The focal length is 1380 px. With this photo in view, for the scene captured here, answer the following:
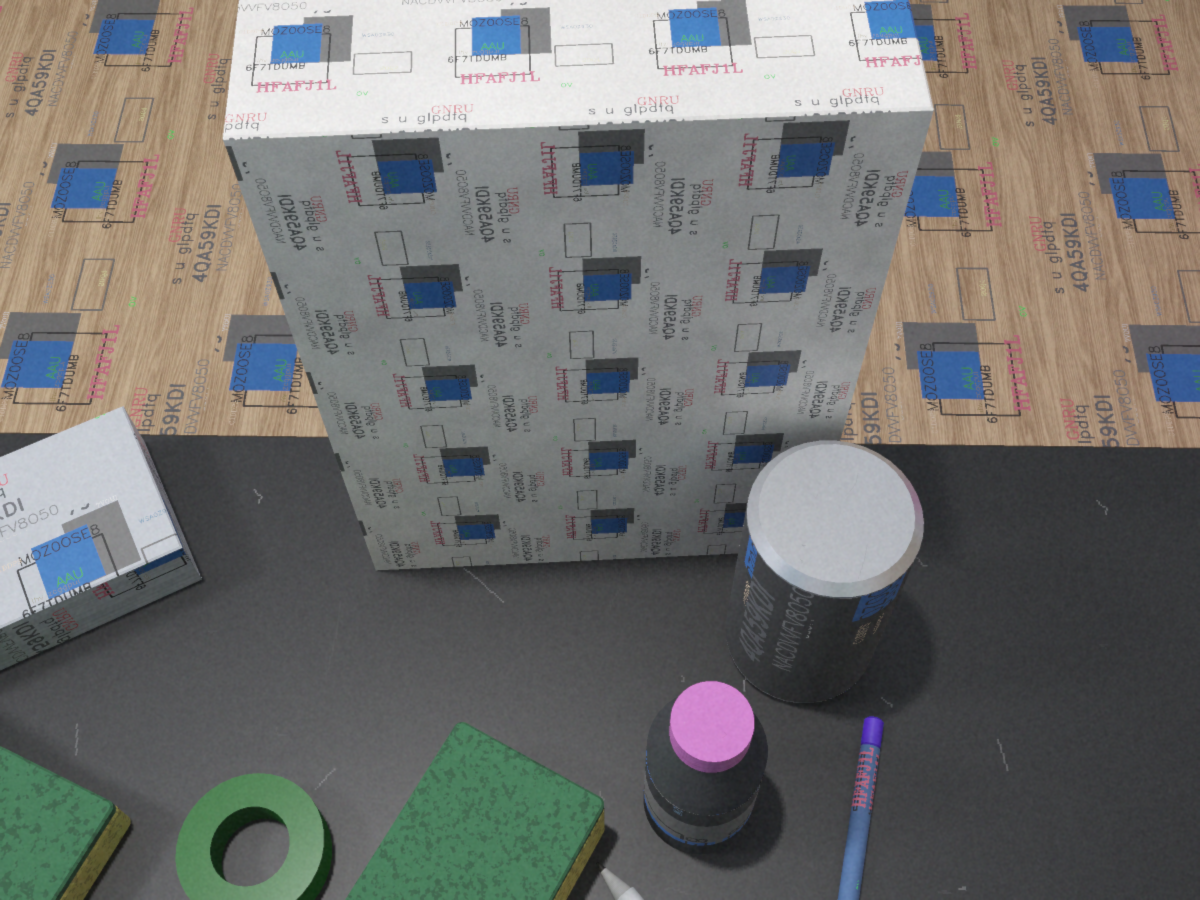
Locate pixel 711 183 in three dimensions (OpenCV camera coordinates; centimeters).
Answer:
(3.3, -8.0, 41.5)

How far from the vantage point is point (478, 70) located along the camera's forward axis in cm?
40.0

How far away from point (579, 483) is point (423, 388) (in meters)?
0.10

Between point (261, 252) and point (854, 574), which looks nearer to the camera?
point (854, 574)

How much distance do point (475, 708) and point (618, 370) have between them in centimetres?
18.6

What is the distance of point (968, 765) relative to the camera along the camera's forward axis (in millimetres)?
591

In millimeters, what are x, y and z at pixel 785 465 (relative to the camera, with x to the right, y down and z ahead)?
(70, 6, 525)

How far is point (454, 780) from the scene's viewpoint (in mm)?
550

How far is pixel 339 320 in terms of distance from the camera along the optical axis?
46.6cm

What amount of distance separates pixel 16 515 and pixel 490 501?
215mm

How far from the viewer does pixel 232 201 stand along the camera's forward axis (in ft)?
5.93

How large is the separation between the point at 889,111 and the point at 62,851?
1.384 feet

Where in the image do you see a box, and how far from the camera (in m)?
[574,252], 0.440 m

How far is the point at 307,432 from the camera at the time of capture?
163.3 cm

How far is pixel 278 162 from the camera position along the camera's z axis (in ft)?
1.30

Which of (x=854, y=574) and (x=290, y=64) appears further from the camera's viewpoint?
(x=854, y=574)

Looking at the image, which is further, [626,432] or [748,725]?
[626,432]

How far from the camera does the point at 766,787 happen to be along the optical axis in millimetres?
587
